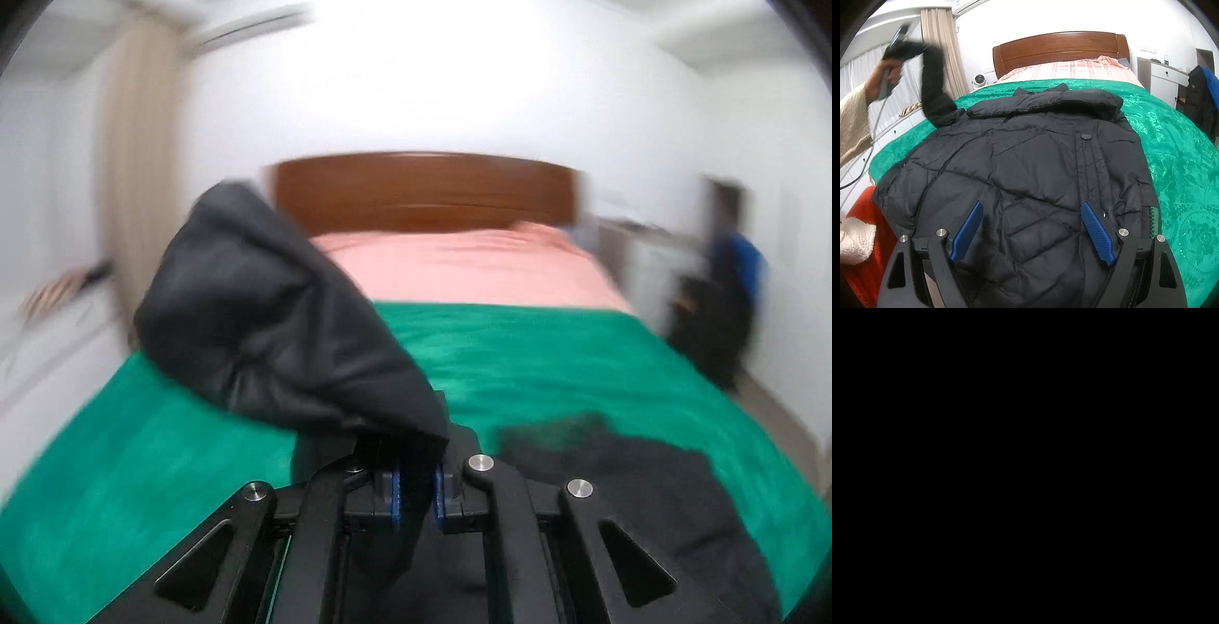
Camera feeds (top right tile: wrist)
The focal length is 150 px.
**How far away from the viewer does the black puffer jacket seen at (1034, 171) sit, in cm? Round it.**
Around 15 cm.

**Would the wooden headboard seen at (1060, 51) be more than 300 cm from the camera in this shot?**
No.

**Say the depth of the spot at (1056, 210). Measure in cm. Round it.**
Around 12 cm.

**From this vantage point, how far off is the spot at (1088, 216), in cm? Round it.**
9 cm.

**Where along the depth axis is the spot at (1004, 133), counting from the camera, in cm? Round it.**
23 cm.

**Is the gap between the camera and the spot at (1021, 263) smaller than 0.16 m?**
Yes.

